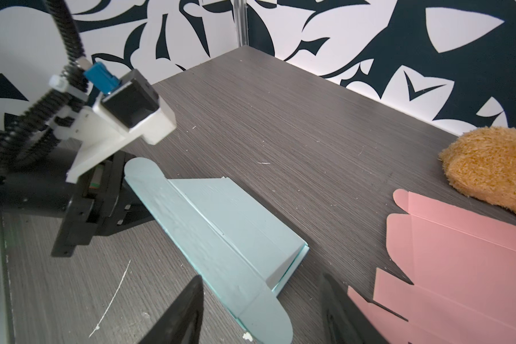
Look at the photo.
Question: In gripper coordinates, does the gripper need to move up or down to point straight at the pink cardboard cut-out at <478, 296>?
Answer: down

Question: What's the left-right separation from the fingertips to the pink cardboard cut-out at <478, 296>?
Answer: 25.5 cm right

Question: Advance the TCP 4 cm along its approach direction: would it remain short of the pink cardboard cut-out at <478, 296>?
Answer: yes

